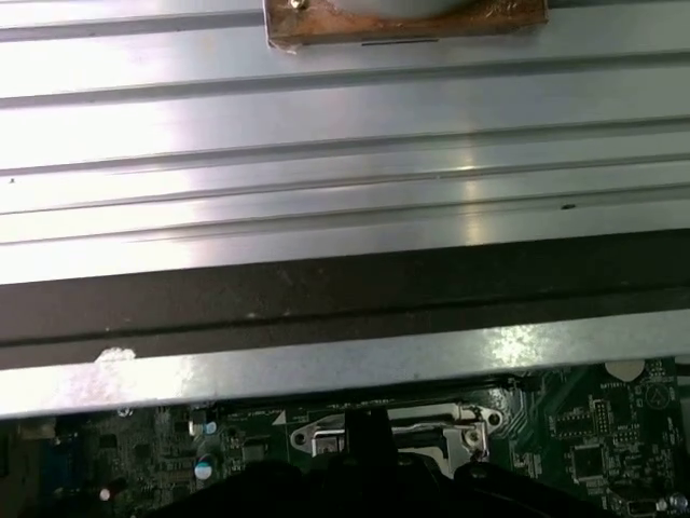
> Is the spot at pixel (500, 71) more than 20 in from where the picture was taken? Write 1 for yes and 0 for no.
0
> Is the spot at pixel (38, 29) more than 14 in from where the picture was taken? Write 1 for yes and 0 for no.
0
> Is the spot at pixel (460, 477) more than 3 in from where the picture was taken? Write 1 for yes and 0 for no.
1
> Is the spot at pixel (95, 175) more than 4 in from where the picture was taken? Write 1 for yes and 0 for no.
1
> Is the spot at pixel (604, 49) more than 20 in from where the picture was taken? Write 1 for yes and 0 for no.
0
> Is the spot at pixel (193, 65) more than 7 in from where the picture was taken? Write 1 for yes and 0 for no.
1
